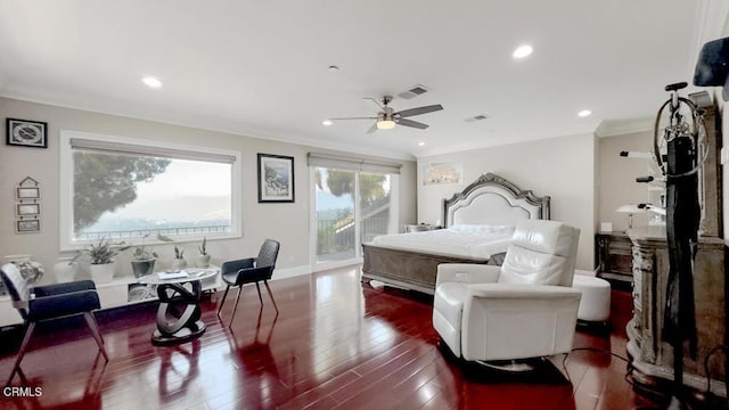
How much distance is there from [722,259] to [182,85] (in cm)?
455

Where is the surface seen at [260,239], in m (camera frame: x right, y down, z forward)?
(-1.73, 0.58, 5.09)

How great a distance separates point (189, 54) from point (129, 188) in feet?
8.02

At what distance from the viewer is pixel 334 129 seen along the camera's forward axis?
16.6 feet

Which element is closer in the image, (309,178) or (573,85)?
(573,85)

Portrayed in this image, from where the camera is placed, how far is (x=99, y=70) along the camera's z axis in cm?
283

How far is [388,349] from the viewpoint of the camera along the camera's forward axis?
2.64 meters

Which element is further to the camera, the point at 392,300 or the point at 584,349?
the point at 392,300

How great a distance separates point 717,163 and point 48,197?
5.98 metres

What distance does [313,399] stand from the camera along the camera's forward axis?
6.48 ft

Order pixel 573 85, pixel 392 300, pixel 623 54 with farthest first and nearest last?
1. pixel 392 300
2. pixel 573 85
3. pixel 623 54

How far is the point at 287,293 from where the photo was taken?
4.36 meters

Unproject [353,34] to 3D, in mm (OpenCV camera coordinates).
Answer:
(-80, -1253, 2258)

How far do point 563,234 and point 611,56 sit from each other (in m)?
1.60

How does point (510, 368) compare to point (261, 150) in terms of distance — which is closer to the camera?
point (510, 368)

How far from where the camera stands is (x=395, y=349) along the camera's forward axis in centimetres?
264

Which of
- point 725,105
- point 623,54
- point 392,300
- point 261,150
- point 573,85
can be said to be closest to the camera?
point 725,105

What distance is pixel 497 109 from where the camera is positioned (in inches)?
162

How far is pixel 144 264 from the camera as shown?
3.71m

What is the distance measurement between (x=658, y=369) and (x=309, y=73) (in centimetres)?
347

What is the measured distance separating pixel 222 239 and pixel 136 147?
1.65m

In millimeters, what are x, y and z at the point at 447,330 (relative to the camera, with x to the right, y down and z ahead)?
(656, 999, 2436)

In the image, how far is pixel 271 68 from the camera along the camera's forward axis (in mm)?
2830
